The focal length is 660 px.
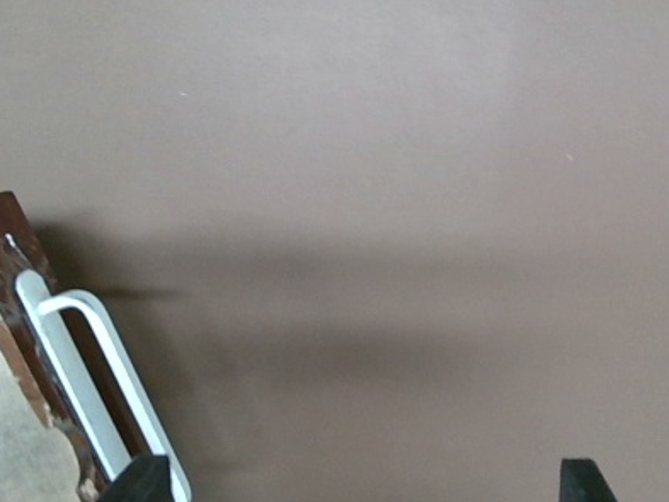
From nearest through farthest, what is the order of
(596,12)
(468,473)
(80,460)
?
1. (80,460)
2. (596,12)
3. (468,473)

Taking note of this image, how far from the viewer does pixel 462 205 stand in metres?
0.579

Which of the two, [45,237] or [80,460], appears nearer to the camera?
[80,460]

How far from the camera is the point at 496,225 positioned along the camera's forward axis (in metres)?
0.581

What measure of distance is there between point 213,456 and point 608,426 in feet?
1.230

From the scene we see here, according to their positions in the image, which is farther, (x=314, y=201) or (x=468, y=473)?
(x=468, y=473)

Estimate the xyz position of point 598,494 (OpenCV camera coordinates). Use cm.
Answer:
(5.1, 4.8, 12.5)

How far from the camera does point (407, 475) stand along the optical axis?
2.078 ft

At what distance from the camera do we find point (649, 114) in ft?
1.821

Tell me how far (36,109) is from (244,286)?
22.7 cm

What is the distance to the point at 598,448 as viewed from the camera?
62.1 centimetres

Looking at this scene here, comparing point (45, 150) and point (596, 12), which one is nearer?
point (596, 12)

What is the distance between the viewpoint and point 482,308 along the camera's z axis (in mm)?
598

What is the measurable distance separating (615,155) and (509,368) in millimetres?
218

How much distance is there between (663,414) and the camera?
2.008 feet

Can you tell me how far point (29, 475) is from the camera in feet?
1.526

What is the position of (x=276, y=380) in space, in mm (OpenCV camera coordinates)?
(-51, 118, 618)

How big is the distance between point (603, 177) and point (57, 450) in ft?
1.565

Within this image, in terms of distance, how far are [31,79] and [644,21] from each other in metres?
0.522

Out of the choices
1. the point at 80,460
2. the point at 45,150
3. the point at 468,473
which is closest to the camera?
the point at 80,460

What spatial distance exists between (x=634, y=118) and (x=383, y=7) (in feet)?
0.790

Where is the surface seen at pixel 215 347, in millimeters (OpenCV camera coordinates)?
(-105, 87, 614)

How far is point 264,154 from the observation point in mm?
576
